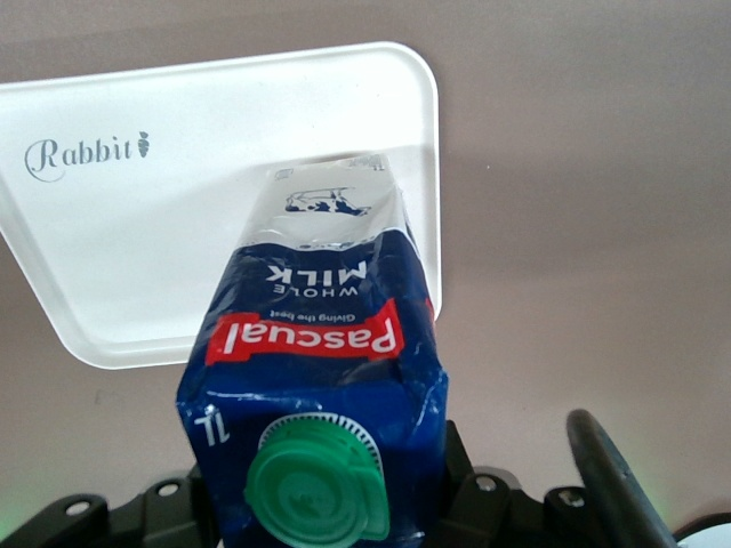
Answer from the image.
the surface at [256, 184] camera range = 308 mm
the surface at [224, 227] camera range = 324 mm
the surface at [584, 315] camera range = 380 mm
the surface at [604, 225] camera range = 338 mm
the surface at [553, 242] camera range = 343 mm
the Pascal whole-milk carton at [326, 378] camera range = 100 mm
